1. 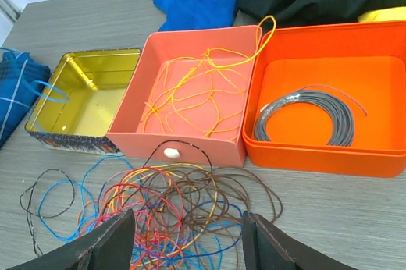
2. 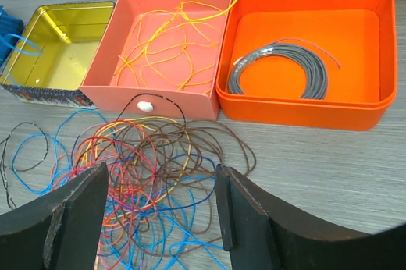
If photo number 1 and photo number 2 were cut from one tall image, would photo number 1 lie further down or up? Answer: Up.
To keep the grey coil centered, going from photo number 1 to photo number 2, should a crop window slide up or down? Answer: Up.
